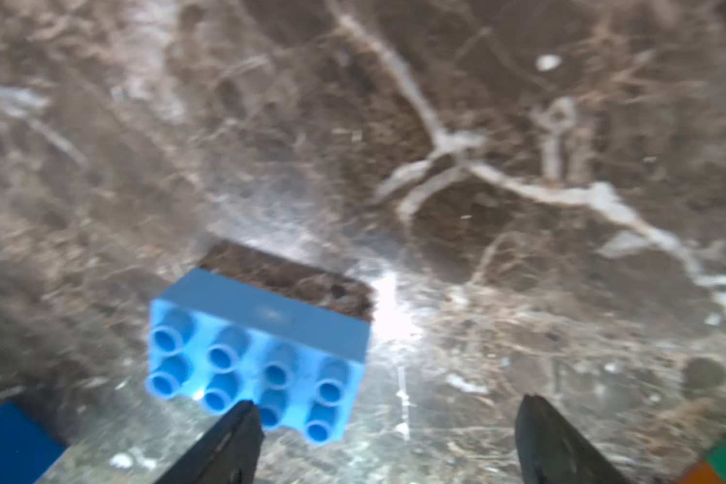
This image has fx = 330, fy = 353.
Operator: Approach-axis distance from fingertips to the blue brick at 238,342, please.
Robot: 0.3 inches.
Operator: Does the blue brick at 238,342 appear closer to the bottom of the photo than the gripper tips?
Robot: No.
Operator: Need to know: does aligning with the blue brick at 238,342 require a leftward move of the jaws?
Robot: Yes.
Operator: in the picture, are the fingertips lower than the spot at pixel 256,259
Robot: Yes.
